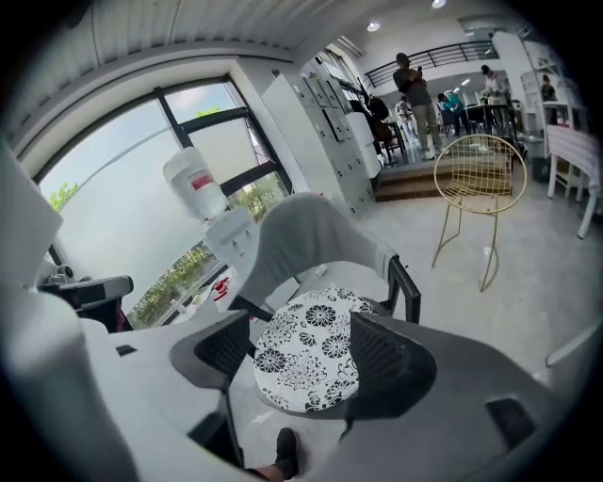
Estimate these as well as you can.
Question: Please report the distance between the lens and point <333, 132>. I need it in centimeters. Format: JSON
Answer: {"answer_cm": 127.4}

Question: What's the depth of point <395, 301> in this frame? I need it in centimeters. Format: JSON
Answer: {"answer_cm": 34.6}

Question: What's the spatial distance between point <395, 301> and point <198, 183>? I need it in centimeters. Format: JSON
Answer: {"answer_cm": 105.1}

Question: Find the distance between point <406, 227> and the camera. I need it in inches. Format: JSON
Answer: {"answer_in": 45.5}

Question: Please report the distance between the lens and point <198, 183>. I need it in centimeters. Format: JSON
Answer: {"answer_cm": 68.5}

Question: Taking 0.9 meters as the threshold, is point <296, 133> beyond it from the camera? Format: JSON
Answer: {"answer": true}

